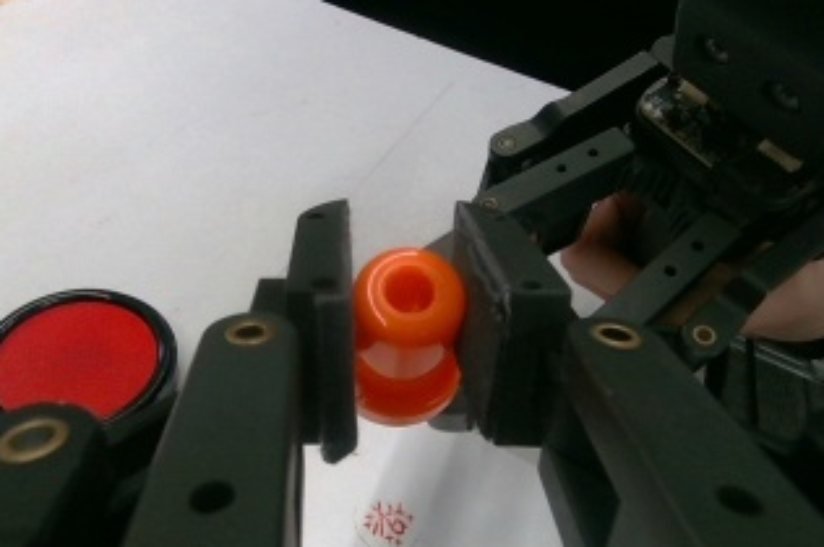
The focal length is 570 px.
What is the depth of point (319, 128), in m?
0.355
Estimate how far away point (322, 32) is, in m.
0.447
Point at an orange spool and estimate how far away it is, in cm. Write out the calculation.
Pixel: (410, 298)
Edge pixels: (408, 248), (408, 423)
Size in the image = 423 - 248 = 175 px
Real size ≈ 3.4 cm
Distance from the camera = focal length * real size / size in the image = 570 * 3.4 / 175 = 11.1 cm
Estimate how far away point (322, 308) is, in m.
0.081
